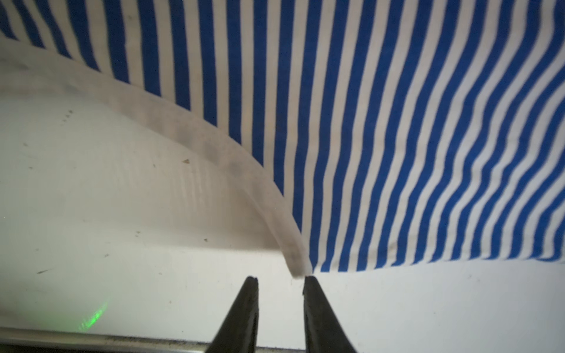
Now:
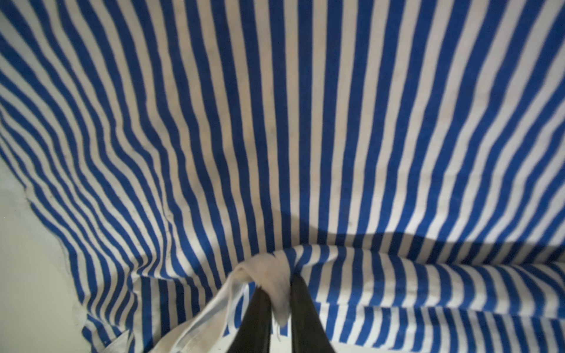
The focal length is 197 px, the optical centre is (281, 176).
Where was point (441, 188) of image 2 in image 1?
moved
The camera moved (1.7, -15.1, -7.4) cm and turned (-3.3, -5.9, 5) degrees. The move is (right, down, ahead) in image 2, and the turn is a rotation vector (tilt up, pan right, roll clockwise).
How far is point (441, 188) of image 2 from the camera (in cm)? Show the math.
Same point in image 1: it moved, so can't triangulate
Depth by eye ≈ 8.7 cm
